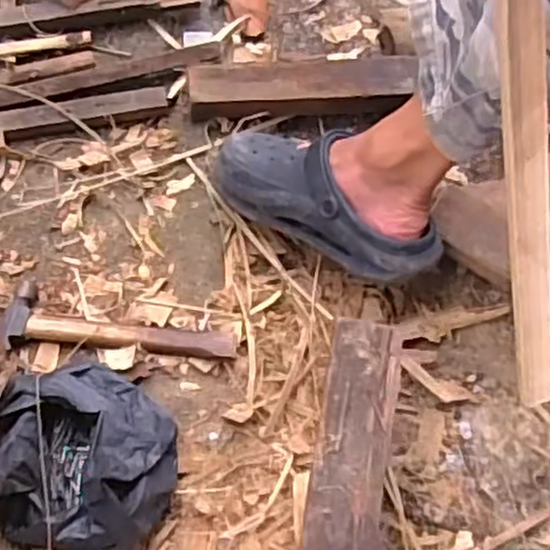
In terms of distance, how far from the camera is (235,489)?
70.8 centimetres

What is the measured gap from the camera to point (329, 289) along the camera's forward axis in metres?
0.809

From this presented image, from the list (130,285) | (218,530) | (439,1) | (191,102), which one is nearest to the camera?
(439,1)

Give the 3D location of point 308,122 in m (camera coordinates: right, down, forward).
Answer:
(0.041, -0.197, 0.900)

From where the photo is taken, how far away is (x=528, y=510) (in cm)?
74.1

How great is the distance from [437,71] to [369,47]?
39.7 cm

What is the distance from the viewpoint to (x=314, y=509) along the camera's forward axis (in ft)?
1.914

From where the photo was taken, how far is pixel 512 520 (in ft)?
2.399

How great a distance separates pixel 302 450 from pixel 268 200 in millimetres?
262

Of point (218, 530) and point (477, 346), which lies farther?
point (477, 346)

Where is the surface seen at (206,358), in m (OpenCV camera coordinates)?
(-0.072, 0.085, 0.727)

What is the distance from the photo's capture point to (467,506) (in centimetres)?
73.4

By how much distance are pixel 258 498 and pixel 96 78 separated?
525 millimetres

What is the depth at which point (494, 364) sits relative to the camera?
0.802 metres

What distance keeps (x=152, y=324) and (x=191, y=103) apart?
0.282 meters

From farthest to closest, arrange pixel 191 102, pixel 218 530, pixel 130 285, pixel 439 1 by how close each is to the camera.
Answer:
1. pixel 191 102
2. pixel 130 285
3. pixel 218 530
4. pixel 439 1

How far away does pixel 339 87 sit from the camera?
2.817 ft

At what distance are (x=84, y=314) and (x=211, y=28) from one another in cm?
44.4

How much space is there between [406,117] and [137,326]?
1.115 ft

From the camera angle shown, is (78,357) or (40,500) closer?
(40,500)

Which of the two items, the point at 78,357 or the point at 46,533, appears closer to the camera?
the point at 46,533

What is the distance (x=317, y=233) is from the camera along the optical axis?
743 mm

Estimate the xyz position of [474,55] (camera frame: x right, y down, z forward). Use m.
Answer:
(0.153, -0.171, 0.554)
